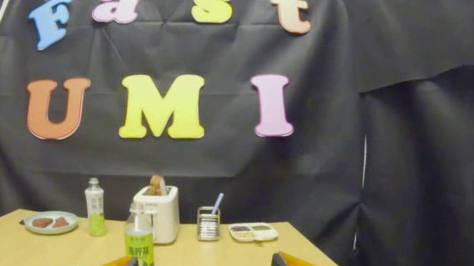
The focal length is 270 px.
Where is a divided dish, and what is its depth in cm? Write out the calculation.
Location: (254, 231)
Edges: (229, 232), (277, 232)
Size in the image = 277 - 229 = 48 px
True size ≈ 15.6 cm
Depth = focal length × true size / size in the image = 270 × 15.6 / 48 = 87.8 cm
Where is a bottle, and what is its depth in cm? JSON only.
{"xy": [139, 249], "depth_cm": 52.1}
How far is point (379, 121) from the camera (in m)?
0.948
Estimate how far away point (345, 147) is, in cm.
105.1
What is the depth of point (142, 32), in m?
1.092
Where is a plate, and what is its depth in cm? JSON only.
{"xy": [52, 223], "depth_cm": 80.7}
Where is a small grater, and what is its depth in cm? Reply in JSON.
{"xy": [207, 224], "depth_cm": 83.2}
